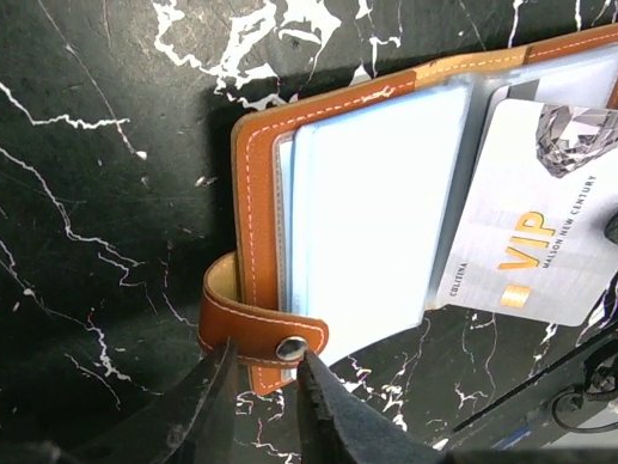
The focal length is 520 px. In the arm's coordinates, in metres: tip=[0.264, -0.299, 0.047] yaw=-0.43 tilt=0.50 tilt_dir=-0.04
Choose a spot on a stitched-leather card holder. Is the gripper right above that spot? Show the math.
Stitched-leather card holder: at (258, 203)
Where the gripper would land: (262, 351)
Error right in the picture ≈ 0.005 m
Error up in the picture ≈ 0.041 m
Picture right, in the arm's axes = (cos(yaw), sin(yaw)) = (cos(-0.43), sin(-0.43)) = (0.909, -0.417)
Picture up, in the arm's axes = (-sin(yaw), cos(yaw)) = (0.417, 0.909)
Move = error right × picture right + error up × picture up = 0.005 × (0.909, -0.417) + 0.041 × (0.417, 0.909) = (0.022, 0.035) m
Goal = tip + move = (0.264, -0.299) + (0.022, 0.035) = (0.286, -0.264) m
Distance to move = √(0.022² + 0.035²) = 0.041 m
Lined up (within 0.02 m)? 0.041 ≥ 0.02, so no
